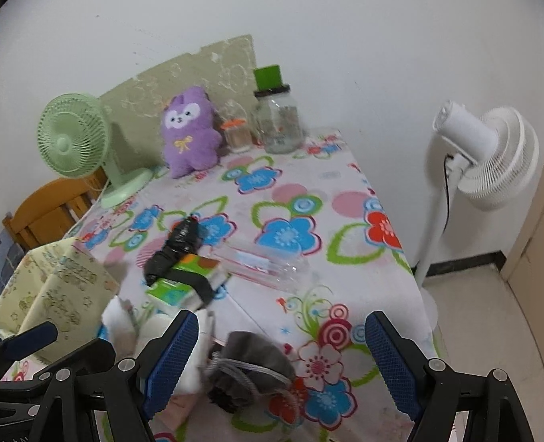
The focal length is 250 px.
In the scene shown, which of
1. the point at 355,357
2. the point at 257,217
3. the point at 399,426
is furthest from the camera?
the point at 257,217

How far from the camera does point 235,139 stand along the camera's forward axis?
55.2 centimetres

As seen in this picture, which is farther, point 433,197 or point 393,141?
point 433,197

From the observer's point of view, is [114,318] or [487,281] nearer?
[114,318]

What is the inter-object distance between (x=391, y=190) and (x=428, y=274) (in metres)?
0.565

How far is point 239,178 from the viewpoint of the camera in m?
0.454

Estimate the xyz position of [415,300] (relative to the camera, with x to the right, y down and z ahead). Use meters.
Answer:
(0.131, 0.069, 0.188)

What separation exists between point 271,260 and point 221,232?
0.120 m

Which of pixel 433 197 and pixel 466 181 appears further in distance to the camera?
pixel 433 197

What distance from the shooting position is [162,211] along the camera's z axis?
16.92 inches

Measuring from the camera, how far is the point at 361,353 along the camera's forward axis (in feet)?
0.539

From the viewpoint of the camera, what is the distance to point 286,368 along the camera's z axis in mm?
147

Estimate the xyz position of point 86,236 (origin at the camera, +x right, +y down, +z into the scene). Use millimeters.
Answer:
(-429, 23, 451)

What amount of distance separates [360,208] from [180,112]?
1.482 ft

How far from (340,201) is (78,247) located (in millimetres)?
346

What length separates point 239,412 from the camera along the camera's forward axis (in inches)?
5.68

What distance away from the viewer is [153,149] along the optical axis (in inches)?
25.42

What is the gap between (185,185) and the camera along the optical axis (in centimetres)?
49.7

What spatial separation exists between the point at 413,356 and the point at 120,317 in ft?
0.914

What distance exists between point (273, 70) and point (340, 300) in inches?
16.48

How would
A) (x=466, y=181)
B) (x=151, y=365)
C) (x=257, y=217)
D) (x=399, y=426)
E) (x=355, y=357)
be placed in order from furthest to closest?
1. (x=466, y=181)
2. (x=257, y=217)
3. (x=355, y=357)
4. (x=399, y=426)
5. (x=151, y=365)

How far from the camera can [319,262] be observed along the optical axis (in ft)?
0.821

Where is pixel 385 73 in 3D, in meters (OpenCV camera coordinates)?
(0.279, -0.385, 0.496)
